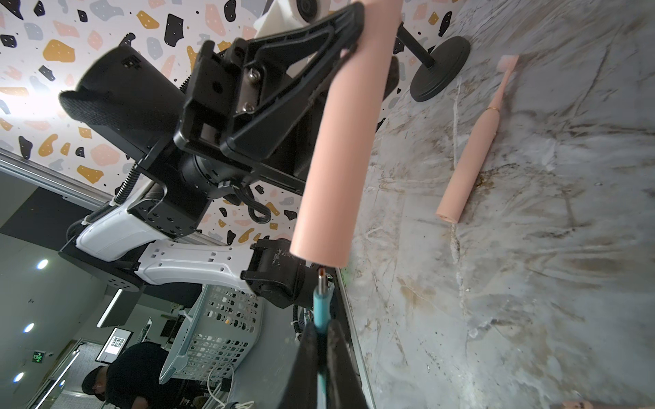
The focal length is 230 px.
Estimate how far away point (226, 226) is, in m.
0.700
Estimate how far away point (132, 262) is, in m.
0.354
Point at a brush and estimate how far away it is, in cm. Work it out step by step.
Position in the image: (469, 165)
Opposite edges: (445, 221), (515, 55)
Span in the image = √((515 − 445)² + (221 − 55)²) = 180 px
Physical span ≈ 20.8 cm
Distance = focal length × physical span / span in the image = 230 × 20.8 / 180 = 26.6 cm
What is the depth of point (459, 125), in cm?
32.9
